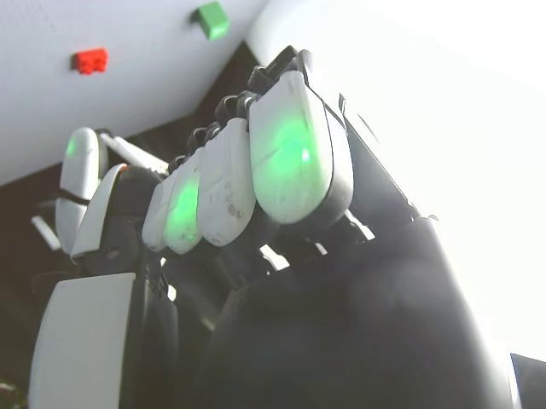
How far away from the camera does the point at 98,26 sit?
11.43 inches

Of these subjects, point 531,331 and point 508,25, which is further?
point 531,331

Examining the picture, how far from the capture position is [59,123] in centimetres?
41.7

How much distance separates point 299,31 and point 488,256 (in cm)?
59.7

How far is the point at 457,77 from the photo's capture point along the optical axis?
18.38 inches

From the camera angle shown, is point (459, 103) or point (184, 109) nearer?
point (459, 103)

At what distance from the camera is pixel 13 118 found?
339 mm

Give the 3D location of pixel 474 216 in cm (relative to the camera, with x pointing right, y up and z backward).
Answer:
(37.2, -0.8, -55.2)

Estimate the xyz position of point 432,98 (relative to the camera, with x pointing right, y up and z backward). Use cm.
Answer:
(25.7, 20.4, -49.5)

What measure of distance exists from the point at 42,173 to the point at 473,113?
2.645 ft

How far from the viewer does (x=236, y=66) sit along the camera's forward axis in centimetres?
61.9

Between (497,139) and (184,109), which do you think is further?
(184,109)

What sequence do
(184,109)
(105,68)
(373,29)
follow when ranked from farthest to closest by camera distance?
(184,109) → (373,29) → (105,68)

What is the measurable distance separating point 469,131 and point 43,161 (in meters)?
0.78

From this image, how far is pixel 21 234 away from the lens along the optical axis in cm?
51.6

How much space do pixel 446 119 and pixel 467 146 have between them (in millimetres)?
63

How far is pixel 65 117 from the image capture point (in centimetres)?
41.0

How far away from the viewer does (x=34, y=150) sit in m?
0.45

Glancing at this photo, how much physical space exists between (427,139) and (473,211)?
174 mm

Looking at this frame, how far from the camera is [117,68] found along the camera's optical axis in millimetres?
379

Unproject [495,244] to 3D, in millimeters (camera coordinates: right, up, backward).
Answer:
(419, -65, -559)

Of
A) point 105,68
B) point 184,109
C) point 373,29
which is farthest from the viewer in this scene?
point 184,109

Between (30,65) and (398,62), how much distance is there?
20.61 inches
